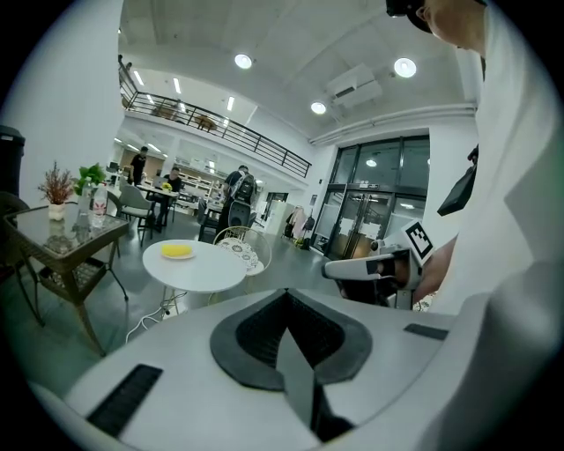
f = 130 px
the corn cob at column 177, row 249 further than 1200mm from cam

Nope.

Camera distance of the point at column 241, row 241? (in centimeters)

Close to 127.7cm.

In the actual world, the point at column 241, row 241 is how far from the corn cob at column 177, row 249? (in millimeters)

About 768mm apart.

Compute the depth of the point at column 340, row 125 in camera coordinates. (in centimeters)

406.2cm.

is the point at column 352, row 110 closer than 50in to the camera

Nope.

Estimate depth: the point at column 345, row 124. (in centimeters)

The depth is 393.2cm.

